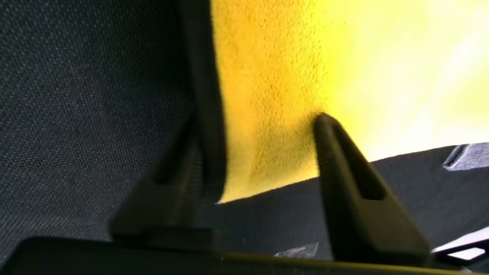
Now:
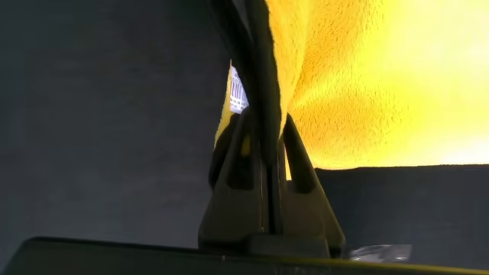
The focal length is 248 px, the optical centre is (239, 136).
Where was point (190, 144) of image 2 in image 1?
[40, 182]
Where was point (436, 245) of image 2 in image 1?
hidden
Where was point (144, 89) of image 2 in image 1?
out of view
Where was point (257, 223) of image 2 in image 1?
on the gripper
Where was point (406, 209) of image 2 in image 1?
[316, 215]
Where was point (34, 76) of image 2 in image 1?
out of view
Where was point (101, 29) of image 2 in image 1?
out of view
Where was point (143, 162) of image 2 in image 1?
out of view
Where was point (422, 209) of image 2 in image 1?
hidden
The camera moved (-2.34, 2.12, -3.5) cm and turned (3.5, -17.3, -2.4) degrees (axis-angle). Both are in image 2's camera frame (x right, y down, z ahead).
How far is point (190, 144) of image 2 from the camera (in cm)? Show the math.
In image 1: (40, 182)
Lens distortion: small
Without the rotation = (40, 182) rotated by (-3.5, 17.3, 2.4) degrees = (139, 183)
Shift in x = 139 − 190 = -51 px
Pixels from centre = 139 − 239 = -100 px
Depth = (focal length × move right − pixels from centre × move ahead) / shift = (248 × (-2.34) − (-100) × (-3.5)) / (-51) = (-580.32 − 350) / (-51) = -930.32 / (-51) = 18.2 cm
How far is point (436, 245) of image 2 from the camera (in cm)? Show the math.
In image 1: hidden, so can't triangulate
Depth ≈ 24.7 cm
